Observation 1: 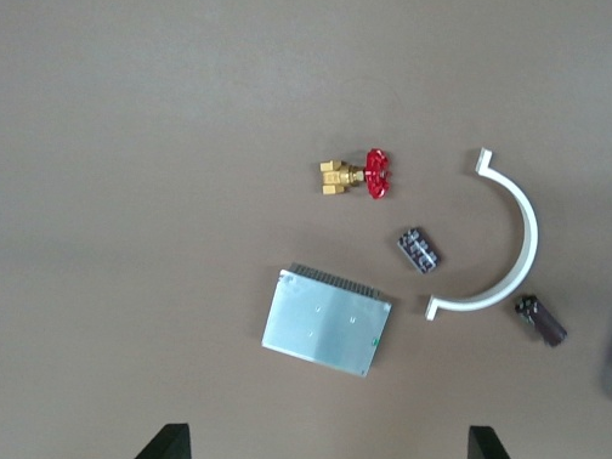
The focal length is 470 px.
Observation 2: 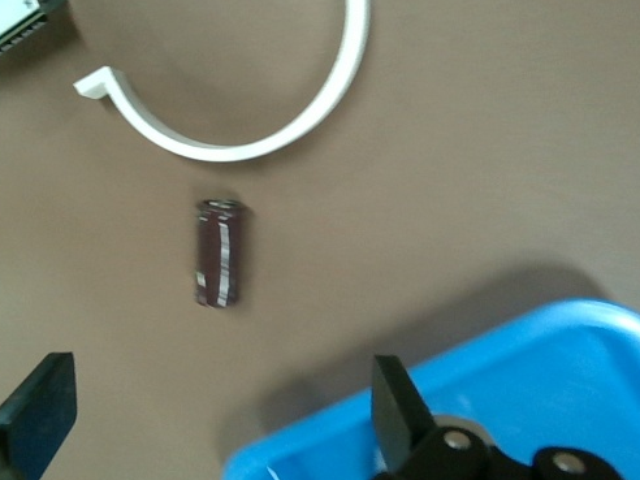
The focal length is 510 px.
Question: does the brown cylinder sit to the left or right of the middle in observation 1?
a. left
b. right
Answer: b

